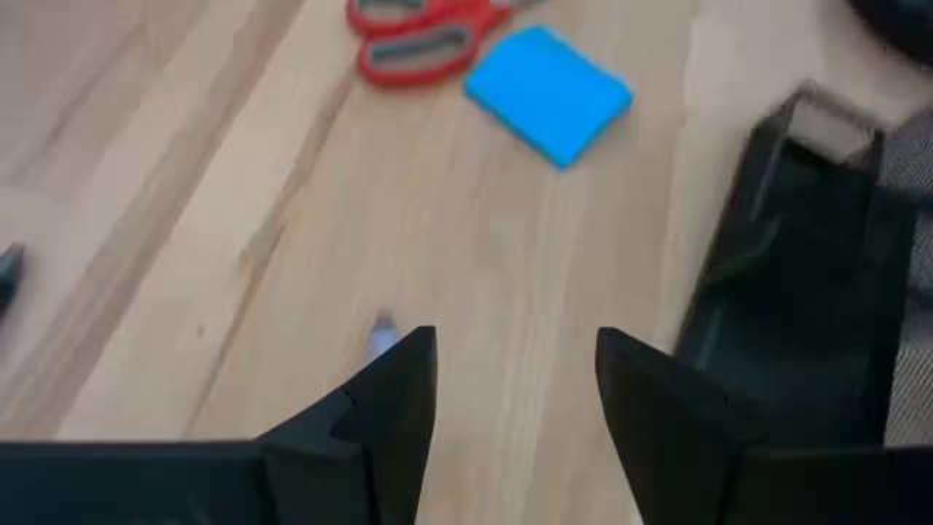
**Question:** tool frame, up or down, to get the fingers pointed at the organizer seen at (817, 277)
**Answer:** Down.

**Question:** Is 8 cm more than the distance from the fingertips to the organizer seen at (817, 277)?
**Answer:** Nope.

